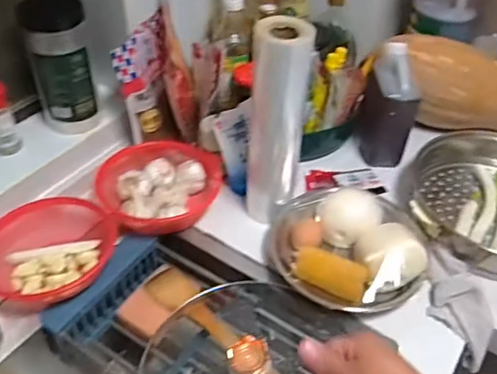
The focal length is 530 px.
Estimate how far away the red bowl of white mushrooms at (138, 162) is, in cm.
79.4
